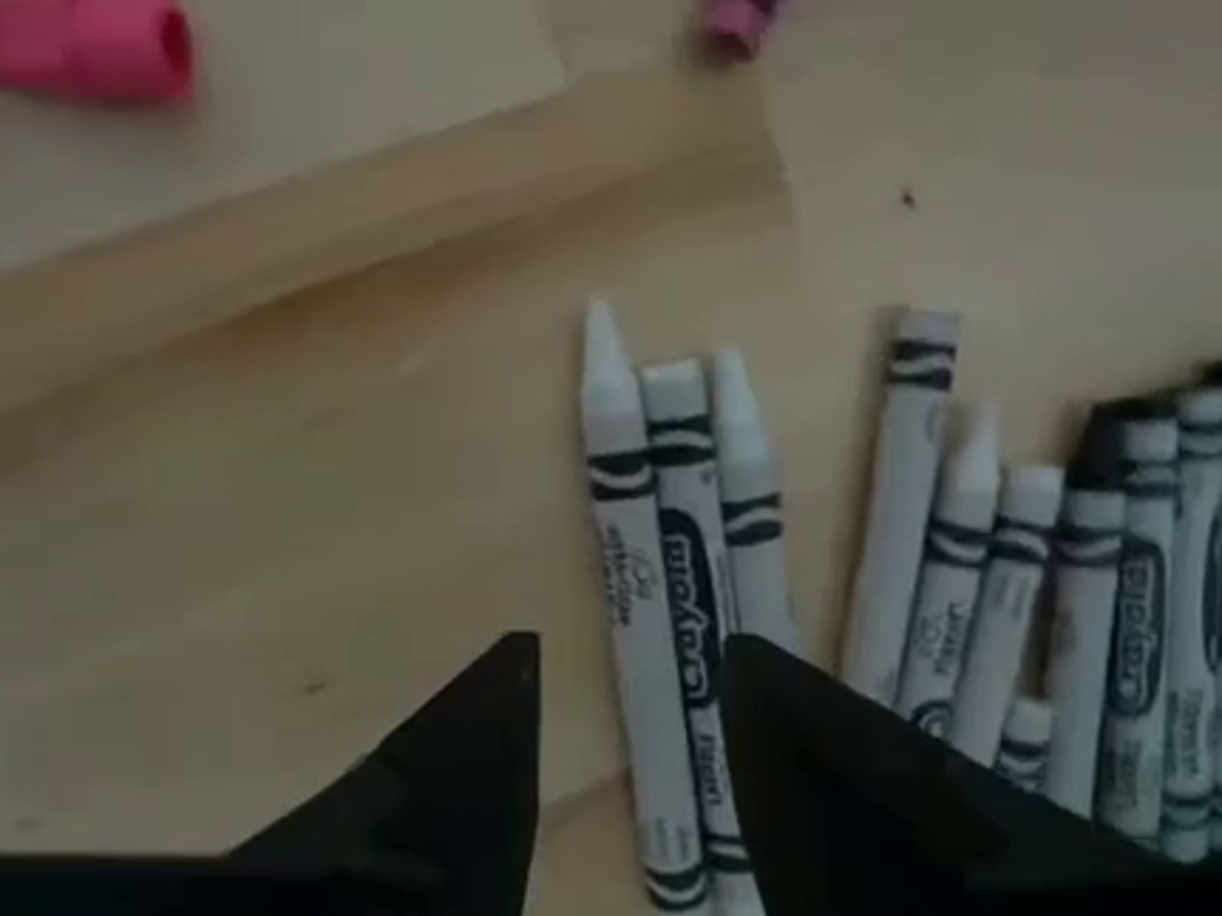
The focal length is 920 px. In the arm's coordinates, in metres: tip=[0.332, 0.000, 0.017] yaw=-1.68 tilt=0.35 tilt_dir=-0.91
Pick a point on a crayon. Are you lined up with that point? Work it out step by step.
Crayon: pixel (619, 472)
Where the gripper would land: (585, 636)
Offset right in the picture ≈ 0.003 m
Offset up in the picture ≈ 0.024 m
Picture right, in the arm's axes = (cos(yaw), sin(yaw)) = (cos(-1.68), sin(-1.68)) = (-0.109, -0.994)
Picture up, in the arm's axes = (-sin(yaw), cos(yaw)) = (0.994, -0.109)
Move = offset right * picture right + offset up * picture up = 0.003 * (-0.109, -0.994) + 0.024 * (0.994, -0.109) = (0.024, -0.006) m
Goal = tip + move = (0.332, 0.000) + (0.024, -0.006) = (0.356, -0.006) m
Length of the move = sqrt(0.024^2 + (-0.006)^2) = 0.025 m
Lined up (within 0.02 m)? 0.025 >= 0.02, so no
